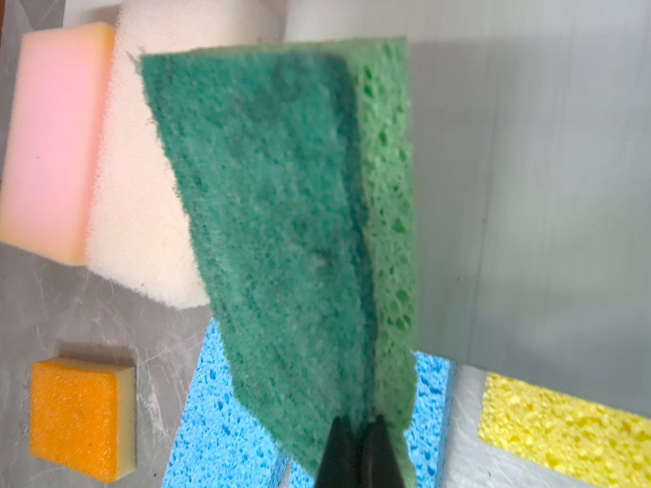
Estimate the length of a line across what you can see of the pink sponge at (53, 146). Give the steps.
Physical size ≈ 9.9 cm
Edges: (39, 254), (69, 28)
Apparent size = √((69 - 39)² + (254 - 28)²) = 228 px
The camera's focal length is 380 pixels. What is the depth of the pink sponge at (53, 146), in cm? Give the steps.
Depth = focal length · physical size / apparent size = 380 · 9.9 / 228 = 16.5 cm
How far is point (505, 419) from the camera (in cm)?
15.3
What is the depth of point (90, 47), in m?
0.168
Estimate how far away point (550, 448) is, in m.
0.146
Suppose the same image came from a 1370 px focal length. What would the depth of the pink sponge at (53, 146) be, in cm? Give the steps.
Depth = focal length · physical size / apparent size = 1370 · 9.9 / 228 = 59.5 cm
